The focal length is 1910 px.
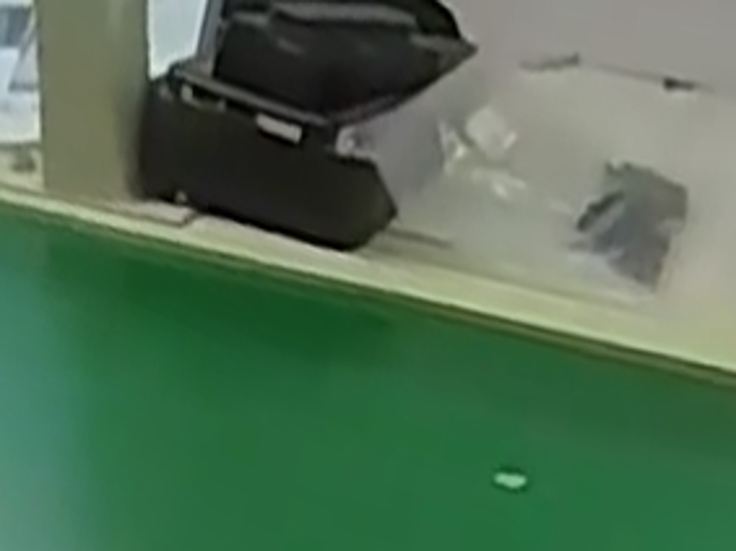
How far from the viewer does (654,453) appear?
706 mm

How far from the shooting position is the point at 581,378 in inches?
28.31

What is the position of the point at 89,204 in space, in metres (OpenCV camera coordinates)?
(-0.116, -0.030, 0.795)

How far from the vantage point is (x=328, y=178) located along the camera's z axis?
0.754m

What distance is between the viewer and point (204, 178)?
31.08 inches

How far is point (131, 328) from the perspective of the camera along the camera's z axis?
0.799m

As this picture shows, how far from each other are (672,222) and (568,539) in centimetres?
14.8

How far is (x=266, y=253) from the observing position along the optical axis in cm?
79.5

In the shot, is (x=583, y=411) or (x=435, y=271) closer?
(x=583, y=411)

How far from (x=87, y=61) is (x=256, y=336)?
130mm

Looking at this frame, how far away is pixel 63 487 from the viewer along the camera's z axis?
838 millimetres

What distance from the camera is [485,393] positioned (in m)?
0.720

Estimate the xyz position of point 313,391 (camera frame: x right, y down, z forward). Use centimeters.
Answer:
(-2.2, 4.6, 75.4)

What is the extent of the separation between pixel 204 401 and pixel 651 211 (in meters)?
0.202

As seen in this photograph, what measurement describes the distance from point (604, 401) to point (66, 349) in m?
0.242

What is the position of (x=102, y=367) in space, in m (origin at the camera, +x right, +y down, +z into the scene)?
(-0.113, 0.039, 0.812)

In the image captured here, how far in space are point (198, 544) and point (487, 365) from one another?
0.163 m

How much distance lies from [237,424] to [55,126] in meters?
0.145

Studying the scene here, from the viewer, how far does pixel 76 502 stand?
0.837 m
